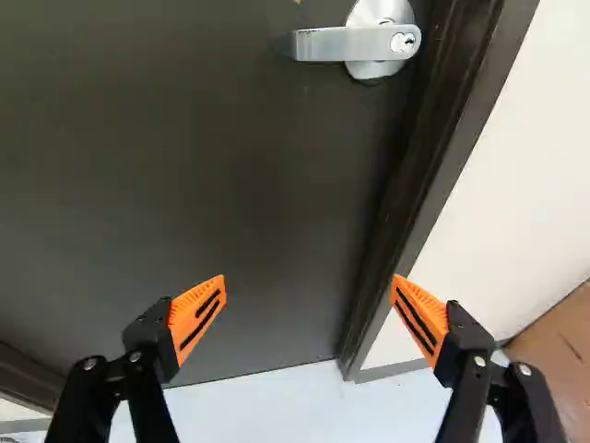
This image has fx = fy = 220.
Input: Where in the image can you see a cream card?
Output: I can't see the cream card here.
